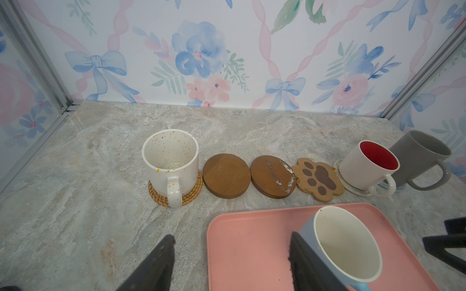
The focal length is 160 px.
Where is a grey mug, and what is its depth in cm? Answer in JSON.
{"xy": [416, 154], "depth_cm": 36.8}
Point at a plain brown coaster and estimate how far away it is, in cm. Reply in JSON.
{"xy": [226, 176], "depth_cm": 35.6}
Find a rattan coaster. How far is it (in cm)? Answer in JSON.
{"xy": [191, 198], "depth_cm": 31.9}
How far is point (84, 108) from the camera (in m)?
0.450
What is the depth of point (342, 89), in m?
0.604
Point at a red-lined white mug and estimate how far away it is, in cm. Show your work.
Location: (363, 168)
Edge pixels: (363, 190), (375, 142)
Size in pixels = √((375 - 363)² + (190 - 142)²) = 49 px
Physical size ≈ 11.2 cm
Depth = focal length × physical size / size in pixels = 160 × 11.2 / 49 = 36.6 cm
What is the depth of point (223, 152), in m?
0.416
